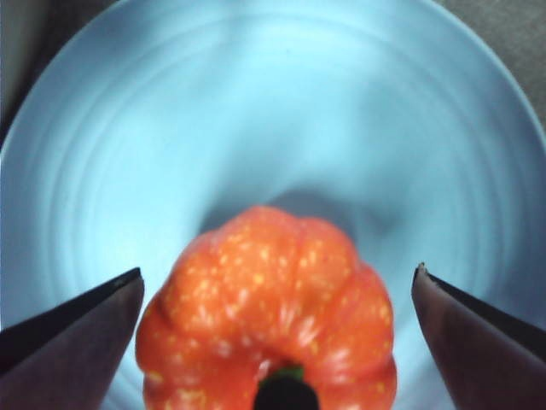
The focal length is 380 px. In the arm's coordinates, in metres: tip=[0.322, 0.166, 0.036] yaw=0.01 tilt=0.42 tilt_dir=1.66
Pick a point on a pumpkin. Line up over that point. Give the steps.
Pumpkin: pixel (269, 307)
Going straight down, the gripper lands at: (279, 278)
Offset right in the image: about -0.002 m
Offset up in the image: about -0.004 m
Image right, in the arm's axes = (cos(yaw), sin(yaw)) = (cos(0.01), sin(0.01)) = (1.000, 0.010)
Image up, in the arm's axes = (-sin(yaw), cos(yaw)) = (-0.010, 1.000)
Move = offset right * image right + offset up * image up = -0.002 * (1.000, 0.010) + (-0.004) * (-0.010, 1.000) = (-0.002, -0.004) m
Target = tip + move = (0.322, 0.166) + (-0.002, -0.004) = (0.320, 0.162) m
Distance to move = sqrt((-0.002)^2 + (-0.004)^2) = 0.004 m
Lined up before the move (within 0.02 m)? 0.004 < 0.02, so yes
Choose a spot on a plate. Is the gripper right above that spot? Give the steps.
Plate: pixel (255, 102)
Going straight down, the gripper lands at: (279, 278)
Offset right in the image: about -0.011 m
Offset up in the image: about 0.068 m
Image right, in the arm's axes = (cos(yaw), sin(yaw)) = (cos(0.01), sin(0.01)) = (1.000, 0.010)
Image up, in the arm's axes = (-sin(yaw), cos(yaw)) = (-0.010, 1.000)
Move = offset right * image right + offset up * image up = -0.011 * (1.000, 0.010) + 0.068 * (-0.010, 1.000) = (-0.012, 0.068) m
Target = tip + move = (0.322, 0.166) + (-0.012, 0.068) = (0.310, 0.234) m
Distance to move = sqrt((-0.012)^2 + 0.068^2) = 0.069 m
Lined up (within 0.02 m)? 0.069 >= 0.02, so no
